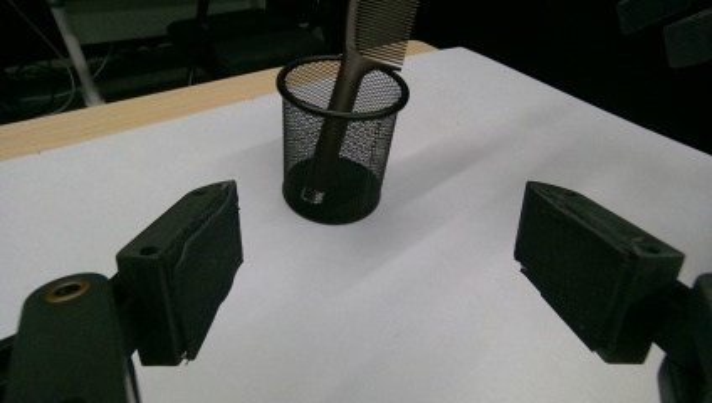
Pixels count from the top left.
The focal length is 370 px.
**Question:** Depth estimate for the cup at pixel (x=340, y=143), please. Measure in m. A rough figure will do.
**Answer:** Approximately 0.24 meters.

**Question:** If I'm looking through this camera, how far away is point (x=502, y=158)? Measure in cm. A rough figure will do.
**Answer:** Approximately 38 centimeters.

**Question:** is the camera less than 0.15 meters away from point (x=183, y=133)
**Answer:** No.

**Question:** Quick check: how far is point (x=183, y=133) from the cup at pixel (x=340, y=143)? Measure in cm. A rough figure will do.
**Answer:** Approximately 19 centimeters.

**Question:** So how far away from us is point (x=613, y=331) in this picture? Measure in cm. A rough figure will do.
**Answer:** Approximately 7 centimeters.

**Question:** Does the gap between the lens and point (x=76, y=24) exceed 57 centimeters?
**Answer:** Yes.

